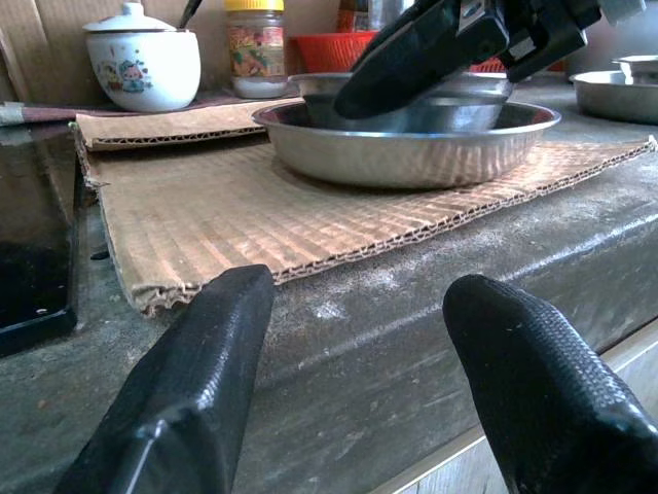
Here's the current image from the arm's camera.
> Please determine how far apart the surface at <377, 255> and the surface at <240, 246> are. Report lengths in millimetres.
Around 51 mm.
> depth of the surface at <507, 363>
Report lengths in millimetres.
Around 74 mm.
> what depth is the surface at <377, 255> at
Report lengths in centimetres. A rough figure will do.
Around 16 cm.
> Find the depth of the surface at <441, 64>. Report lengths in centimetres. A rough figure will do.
Around 16 cm.
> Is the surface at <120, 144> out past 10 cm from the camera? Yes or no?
Yes.
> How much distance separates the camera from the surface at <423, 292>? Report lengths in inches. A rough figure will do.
Around 5 in.
